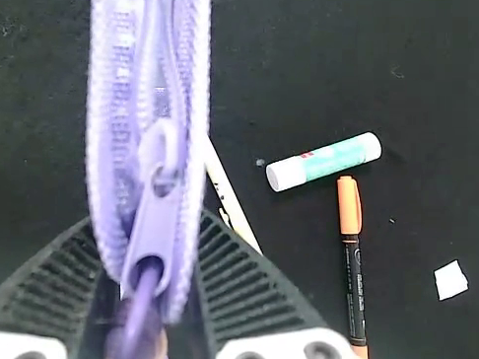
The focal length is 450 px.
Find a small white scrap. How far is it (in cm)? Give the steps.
Pixel: (449, 279)
Endpoints: (442, 267), (455, 295)
Size in pixels = √((455 − 442)² + (295 − 267)²) = 31 px
Actual size ≈ 2.1 cm
Distance = focal length × actual size / size in pixels = 450 × 2.1 / 31 = 30.5 cm
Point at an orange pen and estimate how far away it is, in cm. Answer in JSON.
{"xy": [349, 251], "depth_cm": 31.3}
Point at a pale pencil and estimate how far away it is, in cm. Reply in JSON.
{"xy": [229, 196], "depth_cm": 31.1}
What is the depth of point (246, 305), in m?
0.089
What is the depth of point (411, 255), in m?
0.321
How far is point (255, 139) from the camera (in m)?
0.322
